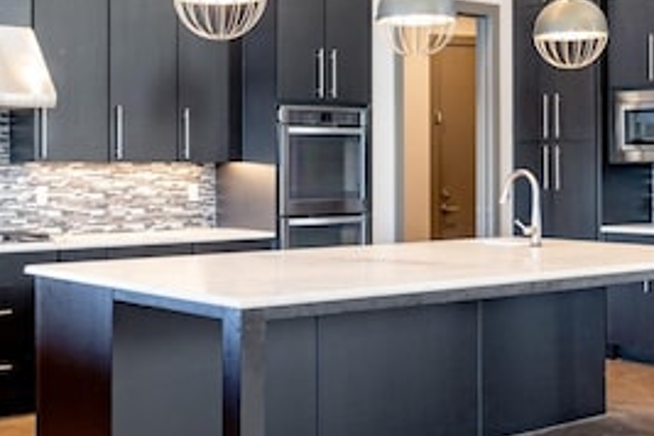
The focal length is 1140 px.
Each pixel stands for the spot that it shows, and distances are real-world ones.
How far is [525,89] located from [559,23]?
2.98 m

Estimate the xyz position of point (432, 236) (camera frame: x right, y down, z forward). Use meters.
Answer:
(0.84, 0.14, 9.27)

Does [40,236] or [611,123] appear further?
[611,123]

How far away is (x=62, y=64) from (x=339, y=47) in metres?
1.80

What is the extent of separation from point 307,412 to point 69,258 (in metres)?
1.88

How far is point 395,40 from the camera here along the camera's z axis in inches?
239

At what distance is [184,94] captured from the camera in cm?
669

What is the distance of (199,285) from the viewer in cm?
376

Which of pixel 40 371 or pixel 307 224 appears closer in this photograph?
pixel 40 371

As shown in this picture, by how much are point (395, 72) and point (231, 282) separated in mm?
3898

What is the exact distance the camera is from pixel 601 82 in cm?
778

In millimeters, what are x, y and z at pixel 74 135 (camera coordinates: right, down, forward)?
(-1401, -455, 6216)

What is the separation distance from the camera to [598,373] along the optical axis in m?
5.95

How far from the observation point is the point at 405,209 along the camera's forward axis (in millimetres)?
8139

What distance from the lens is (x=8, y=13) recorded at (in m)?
5.93

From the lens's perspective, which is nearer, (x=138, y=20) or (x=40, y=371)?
(x=40, y=371)

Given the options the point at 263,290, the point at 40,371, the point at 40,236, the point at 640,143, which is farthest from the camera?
the point at 640,143

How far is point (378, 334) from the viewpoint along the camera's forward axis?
16.0 ft

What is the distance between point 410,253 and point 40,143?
2191 millimetres

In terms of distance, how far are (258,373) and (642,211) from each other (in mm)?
5088

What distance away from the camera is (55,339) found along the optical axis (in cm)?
431

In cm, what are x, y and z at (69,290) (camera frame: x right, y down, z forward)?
(-96, 27, 422)

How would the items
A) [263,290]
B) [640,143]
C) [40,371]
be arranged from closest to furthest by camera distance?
1. [263,290]
2. [40,371]
3. [640,143]
